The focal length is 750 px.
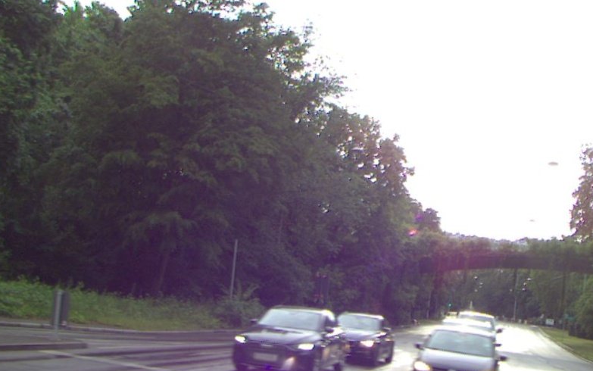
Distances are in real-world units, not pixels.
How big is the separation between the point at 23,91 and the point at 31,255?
1302 centimetres

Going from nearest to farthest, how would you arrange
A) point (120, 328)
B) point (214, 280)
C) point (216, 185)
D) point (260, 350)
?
point (260, 350), point (120, 328), point (216, 185), point (214, 280)

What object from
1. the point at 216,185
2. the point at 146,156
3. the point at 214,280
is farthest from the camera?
the point at 214,280

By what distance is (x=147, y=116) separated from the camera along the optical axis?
4066cm

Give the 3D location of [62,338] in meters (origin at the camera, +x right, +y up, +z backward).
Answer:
(-5.93, -3.75, -18.96)

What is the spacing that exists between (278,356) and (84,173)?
80.3 feet

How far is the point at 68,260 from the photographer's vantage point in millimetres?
41779

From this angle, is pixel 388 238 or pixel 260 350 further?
pixel 388 238

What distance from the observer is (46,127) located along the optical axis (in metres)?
40.2

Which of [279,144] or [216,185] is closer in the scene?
[216,185]

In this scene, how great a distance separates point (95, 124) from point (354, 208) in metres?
17.7

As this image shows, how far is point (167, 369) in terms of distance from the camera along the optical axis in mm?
14569

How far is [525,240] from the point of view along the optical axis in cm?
6647

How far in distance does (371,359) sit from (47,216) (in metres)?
28.1

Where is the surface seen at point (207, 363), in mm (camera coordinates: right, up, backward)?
(-2011, -3862, -16682)

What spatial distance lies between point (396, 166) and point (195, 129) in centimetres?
3120

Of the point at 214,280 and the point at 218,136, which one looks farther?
the point at 214,280

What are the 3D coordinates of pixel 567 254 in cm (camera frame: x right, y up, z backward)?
(2407, -586, -6497)

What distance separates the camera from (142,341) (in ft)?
72.1

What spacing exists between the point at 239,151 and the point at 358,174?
28.1m

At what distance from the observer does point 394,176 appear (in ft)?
212

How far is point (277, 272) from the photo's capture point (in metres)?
45.8

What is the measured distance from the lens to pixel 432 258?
221 ft
